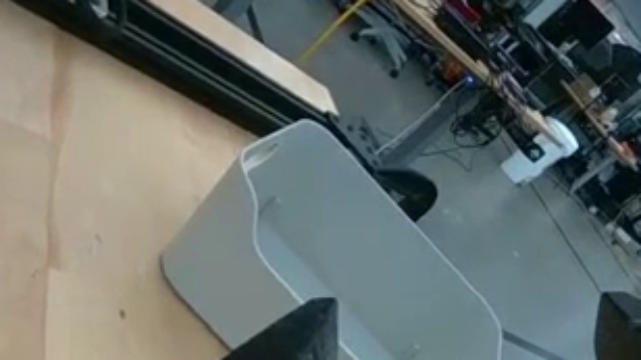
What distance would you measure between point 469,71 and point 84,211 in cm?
239.1

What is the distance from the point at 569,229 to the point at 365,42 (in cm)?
197.7

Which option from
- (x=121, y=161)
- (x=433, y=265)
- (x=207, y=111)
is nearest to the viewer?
(x=121, y=161)

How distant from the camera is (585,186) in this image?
14.459ft

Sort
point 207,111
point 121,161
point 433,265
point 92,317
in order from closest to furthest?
1. point 92,317
2. point 121,161
3. point 433,265
4. point 207,111

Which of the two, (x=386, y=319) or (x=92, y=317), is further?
(x=386, y=319)

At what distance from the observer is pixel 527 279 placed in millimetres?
3765

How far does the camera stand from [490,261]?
357.1 centimetres

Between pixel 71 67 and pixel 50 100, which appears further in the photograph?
pixel 71 67

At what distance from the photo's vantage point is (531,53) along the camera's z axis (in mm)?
3589

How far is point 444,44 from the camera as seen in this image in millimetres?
2488

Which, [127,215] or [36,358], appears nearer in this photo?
[36,358]

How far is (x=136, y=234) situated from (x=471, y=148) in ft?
12.839

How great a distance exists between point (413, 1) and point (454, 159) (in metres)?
1.965

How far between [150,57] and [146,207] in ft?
0.471

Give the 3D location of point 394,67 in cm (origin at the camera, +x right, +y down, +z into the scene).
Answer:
(52.6, -77.7, 465.4)

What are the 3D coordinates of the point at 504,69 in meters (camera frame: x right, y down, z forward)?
(0.805, -0.479, 2.856)

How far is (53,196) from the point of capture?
1.179ft

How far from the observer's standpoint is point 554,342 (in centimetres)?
339.1

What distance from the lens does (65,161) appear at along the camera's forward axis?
0.384m

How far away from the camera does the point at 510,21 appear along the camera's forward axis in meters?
3.461

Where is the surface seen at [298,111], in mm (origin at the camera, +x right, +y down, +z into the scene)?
(-18, -63, 628)

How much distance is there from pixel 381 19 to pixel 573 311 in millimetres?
2317
